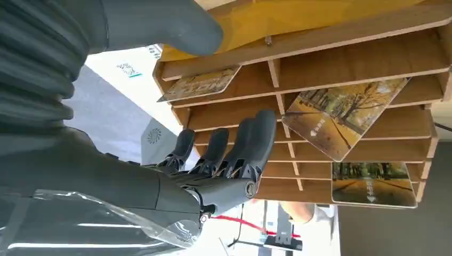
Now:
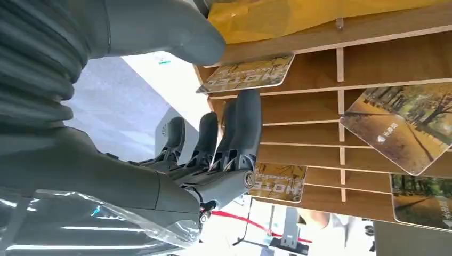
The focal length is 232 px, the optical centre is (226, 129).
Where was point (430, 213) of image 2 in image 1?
[359, 192]
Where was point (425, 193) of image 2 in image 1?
[357, 176]
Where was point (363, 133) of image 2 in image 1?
[300, 129]
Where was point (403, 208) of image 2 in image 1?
[339, 191]
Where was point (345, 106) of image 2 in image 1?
[284, 107]
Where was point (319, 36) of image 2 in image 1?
[254, 51]
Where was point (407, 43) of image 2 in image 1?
[327, 53]
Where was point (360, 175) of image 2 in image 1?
[310, 165]
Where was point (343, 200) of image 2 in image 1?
[300, 189]
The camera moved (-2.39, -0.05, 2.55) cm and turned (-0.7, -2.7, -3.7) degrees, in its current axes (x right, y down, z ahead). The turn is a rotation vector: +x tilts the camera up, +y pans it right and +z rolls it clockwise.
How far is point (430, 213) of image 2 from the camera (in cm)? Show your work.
Match in image 1: (359, 192)
Lens distortion: small
Corrected for the turn = (359, 192) rotated by (0.7, 2.7, 3.7) degrees = (369, 200)
Parallax in x = 369 - 430 = -61 px
Pixels from centre = 369 - 226 = 143 px
Depth = (focal length × move right - pixels from centre × move ahead) / parallax = (232 × (-2.39) - 143 × 2.55) / (-61) = (-554.48 - 364.65) / (-61) = -919.13 / (-61) = 15.1 cm
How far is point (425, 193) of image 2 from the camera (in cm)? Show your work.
Match in image 1: (357, 176)
Lens distortion: small
Corrected for the turn = (357, 176) rotated by (0.7, 2.7, 3.7) degrees = (368, 183)
Parallax in x = 368 - 425 = -57 px
Pixels from centre = 368 - 226 = 142 px
Depth = (focal length × move right - pixels from centre × move ahead) / parallax = (232 × (-2.39) - 142 × 2.55) / (-57) = (-554.48 - 362.1) / (-57) = -916.58 / (-57) = 16.1 cm
